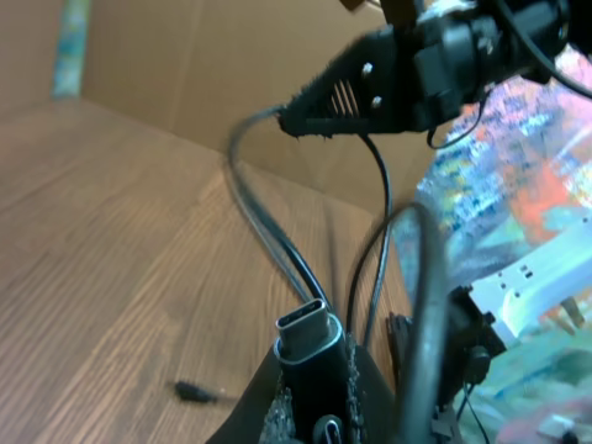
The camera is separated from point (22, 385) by 38.0 centimeters.
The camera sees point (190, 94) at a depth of 91.3 centimeters.
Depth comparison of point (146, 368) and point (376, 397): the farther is point (146, 368).
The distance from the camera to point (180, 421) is 40.2 centimeters.
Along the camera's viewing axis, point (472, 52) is 25.2 centimeters out.
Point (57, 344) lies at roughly 42.4 centimeters from the camera.
